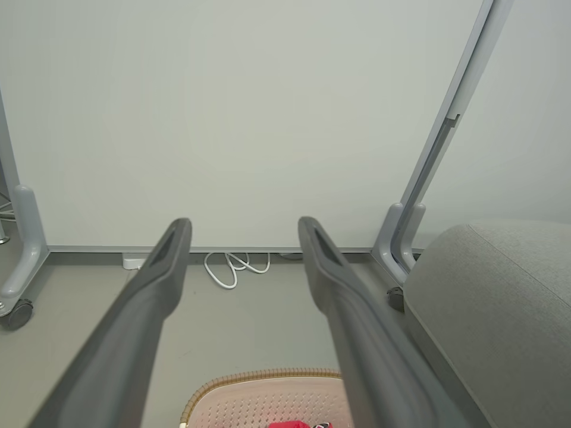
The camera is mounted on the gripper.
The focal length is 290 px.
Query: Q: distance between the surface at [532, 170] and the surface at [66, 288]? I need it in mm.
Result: 1344
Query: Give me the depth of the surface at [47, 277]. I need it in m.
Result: 0.671
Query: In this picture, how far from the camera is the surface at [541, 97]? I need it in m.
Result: 0.788
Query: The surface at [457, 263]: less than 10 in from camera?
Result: No.
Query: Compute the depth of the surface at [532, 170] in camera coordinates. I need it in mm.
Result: 924
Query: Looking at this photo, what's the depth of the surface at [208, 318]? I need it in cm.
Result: 68.5
